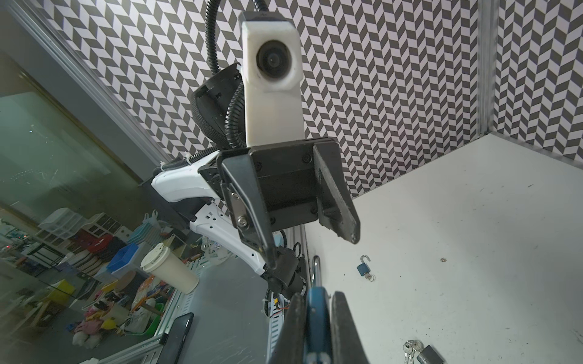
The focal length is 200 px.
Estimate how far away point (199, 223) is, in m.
0.438
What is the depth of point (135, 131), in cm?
57.0
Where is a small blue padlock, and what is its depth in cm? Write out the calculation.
Position in the image: (363, 268)
Edges: (361, 256), (367, 278)
Apparent size = √((367 − 361)² + (278 − 256)²) = 23 px
Physical size ≈ 5.6 cm
Distance from the camera = focal length × physical size / apparent size = 200 × 5.6 / 23 = 48.7 cm
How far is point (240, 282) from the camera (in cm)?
66.7
